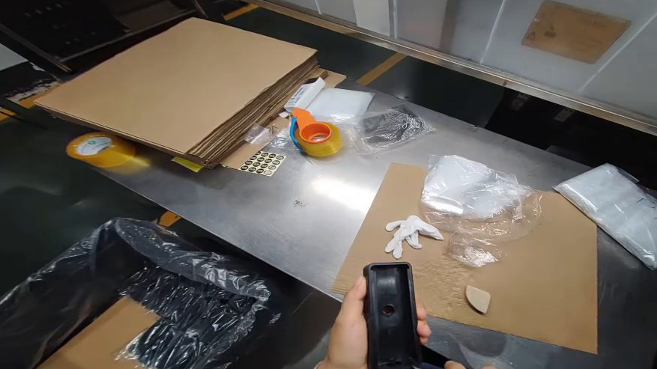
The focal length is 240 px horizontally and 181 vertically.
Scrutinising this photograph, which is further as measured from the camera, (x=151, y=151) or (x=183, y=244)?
(x=151, y=151)

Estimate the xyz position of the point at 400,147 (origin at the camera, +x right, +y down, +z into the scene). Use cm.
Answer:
(19.5, -13.4, 64.7)

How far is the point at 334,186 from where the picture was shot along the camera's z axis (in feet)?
2.04

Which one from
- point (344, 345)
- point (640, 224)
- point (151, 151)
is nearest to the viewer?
point (344, 345)

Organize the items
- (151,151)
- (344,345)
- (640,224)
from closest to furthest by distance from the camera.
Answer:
(344,345)
(640,224)
(151,151)

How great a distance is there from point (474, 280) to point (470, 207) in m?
0.21

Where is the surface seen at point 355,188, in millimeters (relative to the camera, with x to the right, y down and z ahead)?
(69, 13, 606)

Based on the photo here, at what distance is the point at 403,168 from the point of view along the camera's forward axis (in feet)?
2.00

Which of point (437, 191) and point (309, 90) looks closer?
point (437, 191)

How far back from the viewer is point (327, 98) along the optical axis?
778 millimetres

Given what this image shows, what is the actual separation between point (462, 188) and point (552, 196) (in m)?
0.24

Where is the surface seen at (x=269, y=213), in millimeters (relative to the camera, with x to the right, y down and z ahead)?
(-129, 94, 624)

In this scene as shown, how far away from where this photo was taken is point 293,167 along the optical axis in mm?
689

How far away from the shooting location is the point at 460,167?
55.1cm

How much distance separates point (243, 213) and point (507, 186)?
633 mm

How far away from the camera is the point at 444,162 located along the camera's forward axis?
1.870 ft

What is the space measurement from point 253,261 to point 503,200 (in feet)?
2.50

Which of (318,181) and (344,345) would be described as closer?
(344,345)

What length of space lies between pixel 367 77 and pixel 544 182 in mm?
1896

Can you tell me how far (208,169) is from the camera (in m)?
0.74

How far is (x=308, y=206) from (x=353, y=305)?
0.42 m

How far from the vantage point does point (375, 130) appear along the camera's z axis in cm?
65.5

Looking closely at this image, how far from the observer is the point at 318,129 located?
0.68 meters
